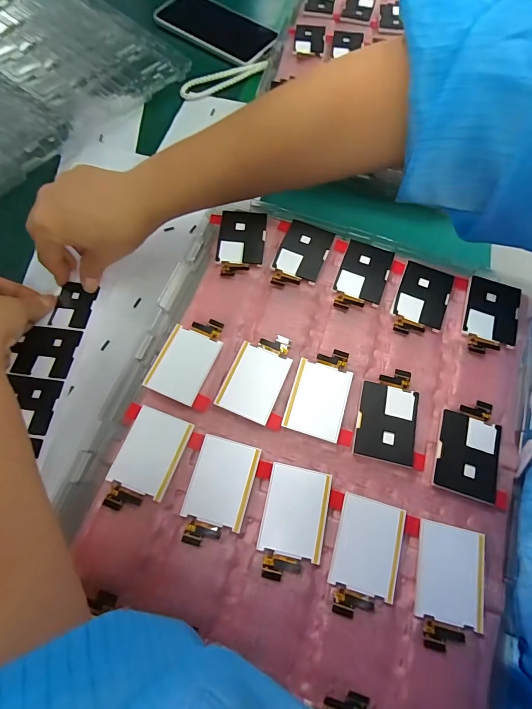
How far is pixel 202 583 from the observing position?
19.0cm

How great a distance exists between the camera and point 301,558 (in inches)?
7.59

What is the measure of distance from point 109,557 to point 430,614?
0.560ft

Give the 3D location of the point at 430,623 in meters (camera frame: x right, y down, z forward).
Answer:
(0.084, 0.137, 0.182)

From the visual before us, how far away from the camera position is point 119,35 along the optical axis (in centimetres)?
42.9

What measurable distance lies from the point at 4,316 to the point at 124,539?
184 millimetres

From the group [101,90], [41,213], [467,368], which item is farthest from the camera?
[101,90]

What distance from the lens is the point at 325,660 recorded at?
178mm

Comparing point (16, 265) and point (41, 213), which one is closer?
point (41, 213)

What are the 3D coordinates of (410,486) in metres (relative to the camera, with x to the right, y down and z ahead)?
(0.085, 0.078, 0.211)

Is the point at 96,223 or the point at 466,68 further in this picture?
the point at 96,223

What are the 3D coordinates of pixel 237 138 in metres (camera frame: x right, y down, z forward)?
(-0.019, -0.143, 0.237)

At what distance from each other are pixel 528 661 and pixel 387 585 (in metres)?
0.069

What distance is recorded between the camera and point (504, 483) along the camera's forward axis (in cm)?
21.0

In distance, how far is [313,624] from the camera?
7.29 inches

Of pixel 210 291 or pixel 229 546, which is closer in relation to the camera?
pixel 229 546

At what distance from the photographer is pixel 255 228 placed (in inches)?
10.60

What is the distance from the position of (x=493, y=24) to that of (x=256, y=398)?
226 millimetres

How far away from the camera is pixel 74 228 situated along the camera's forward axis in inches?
10.29

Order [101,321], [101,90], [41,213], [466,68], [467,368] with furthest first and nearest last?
[101,90]
[101,321]
[41,213]
[467,368]
[466,68]

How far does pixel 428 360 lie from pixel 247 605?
0.181 m

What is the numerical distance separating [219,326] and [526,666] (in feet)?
0.789

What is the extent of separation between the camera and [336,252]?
0.269 metres
